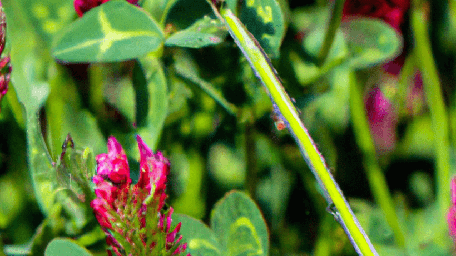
### I need to know which is nearer the camera, the green leaflet @ [109, 34] or the pale green stem @ [433, 102].
The green leaflet is in front.

### What's the physical length of the green leaflet @ [109, 34]?
My estimate is 2.1 cm.

### Tell me the width of the green leaflet @ [109, 34] in the real world.
Somewhere near 1.2 cm.

